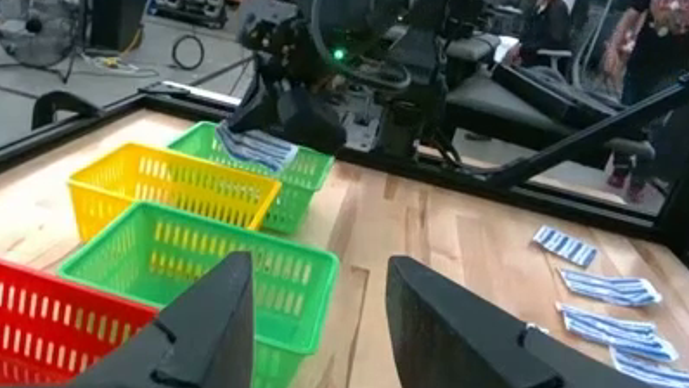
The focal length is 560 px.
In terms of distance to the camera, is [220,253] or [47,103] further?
[47,103]

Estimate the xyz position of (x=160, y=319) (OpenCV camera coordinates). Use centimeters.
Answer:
(-2.5, 1.7, 7.5)

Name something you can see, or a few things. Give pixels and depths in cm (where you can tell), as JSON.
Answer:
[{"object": "green bin", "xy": [309, 177]}, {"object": "table", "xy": [478, 265], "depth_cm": 58.6}]

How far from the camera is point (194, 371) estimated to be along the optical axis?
61 mm

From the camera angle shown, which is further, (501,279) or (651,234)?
(651,234)

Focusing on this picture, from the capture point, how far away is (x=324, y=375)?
0.382 m

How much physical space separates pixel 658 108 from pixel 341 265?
1.536 feet

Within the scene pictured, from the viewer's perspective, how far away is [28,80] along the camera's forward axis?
290.1cm

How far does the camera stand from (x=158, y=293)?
1.330 ft

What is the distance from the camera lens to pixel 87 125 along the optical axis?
0.657m

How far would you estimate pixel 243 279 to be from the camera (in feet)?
0.299

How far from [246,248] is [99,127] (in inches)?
15.45

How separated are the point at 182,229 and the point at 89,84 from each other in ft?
9.657

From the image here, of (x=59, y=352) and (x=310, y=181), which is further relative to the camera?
(x=310, y=181)

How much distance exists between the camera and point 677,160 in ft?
2.486

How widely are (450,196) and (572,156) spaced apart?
0.557ft

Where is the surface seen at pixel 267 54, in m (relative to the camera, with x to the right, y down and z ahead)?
(-0.067, -0.120, 0.476)

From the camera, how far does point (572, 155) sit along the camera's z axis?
770 millimetres
